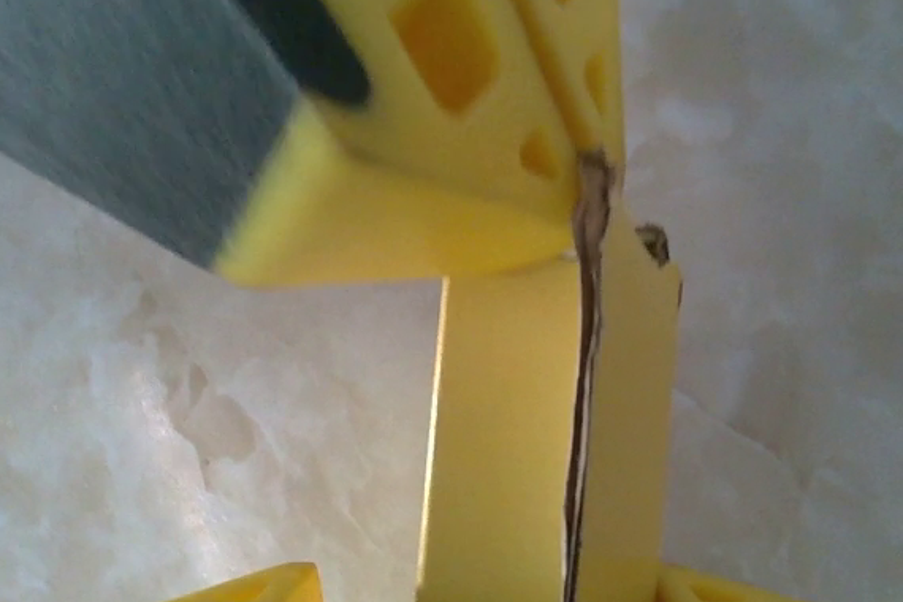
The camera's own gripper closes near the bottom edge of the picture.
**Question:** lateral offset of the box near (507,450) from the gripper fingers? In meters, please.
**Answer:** Right 0.003 metres

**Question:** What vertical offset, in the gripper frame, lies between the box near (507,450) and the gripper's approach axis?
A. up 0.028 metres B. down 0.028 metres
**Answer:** A

